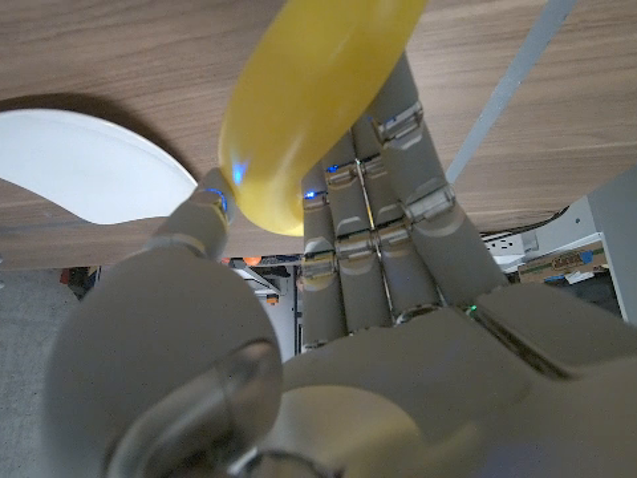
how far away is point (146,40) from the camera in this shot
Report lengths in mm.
approx. 192 mm

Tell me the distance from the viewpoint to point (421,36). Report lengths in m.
approx. 0.211 m

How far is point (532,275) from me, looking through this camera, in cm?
approx. 168.5 cm

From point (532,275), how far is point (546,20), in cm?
approx. 181.6 cm

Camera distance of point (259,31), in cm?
approx. 19.4 cm

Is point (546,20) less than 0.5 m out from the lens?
yes

